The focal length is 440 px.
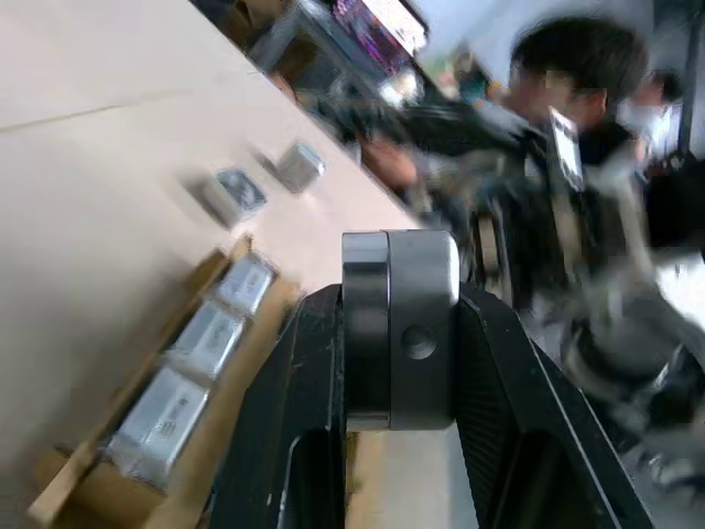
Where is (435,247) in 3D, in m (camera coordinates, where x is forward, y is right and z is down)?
(0.087, 0.017, -0.004)

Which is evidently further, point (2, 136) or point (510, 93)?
point (510, 93)

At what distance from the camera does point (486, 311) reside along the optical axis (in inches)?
3.03

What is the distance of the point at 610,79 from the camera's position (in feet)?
2.618

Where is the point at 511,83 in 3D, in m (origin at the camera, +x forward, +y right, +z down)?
(0.873, 0.324, -0.375)

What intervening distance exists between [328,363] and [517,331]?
0.102 feet

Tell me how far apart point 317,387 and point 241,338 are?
17.1cm

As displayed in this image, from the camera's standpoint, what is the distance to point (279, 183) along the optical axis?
0.472 metres

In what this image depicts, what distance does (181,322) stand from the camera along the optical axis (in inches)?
8.16

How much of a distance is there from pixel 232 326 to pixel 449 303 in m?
0.155

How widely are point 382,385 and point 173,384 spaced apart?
119 millimetres

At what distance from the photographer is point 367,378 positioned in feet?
0.276

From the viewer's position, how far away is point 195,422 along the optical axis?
17.1cm

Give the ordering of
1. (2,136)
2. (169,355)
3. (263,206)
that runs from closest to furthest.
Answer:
(169,355)
(2,136)
(263,206)

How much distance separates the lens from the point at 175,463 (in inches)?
6.17

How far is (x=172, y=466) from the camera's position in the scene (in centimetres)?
15.5

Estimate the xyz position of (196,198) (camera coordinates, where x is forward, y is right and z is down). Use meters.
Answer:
(0.357, -0.128, -0.057)

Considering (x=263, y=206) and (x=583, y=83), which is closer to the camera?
(x=263, y=206)

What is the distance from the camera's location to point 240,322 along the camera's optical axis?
22.3 cm

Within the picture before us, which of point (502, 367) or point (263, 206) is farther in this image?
point (263, 206)

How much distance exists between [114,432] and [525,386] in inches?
5.79

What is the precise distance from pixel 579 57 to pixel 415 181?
375mm

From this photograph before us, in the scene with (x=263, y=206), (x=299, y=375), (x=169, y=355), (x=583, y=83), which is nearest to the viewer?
(x=299, y=375)
